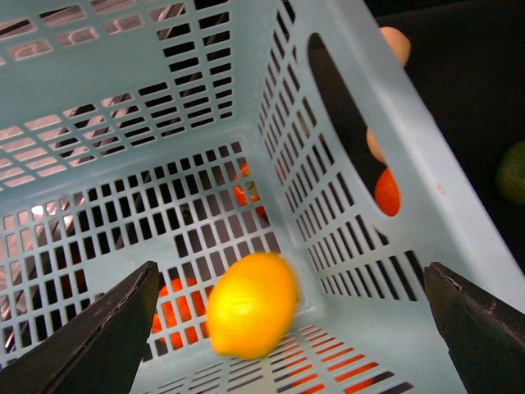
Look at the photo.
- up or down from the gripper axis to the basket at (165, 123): Down.
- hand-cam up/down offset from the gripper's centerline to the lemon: 11.3cm down.
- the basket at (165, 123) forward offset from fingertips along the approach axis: 22.5cm.
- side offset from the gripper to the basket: 10.0cm to the left.
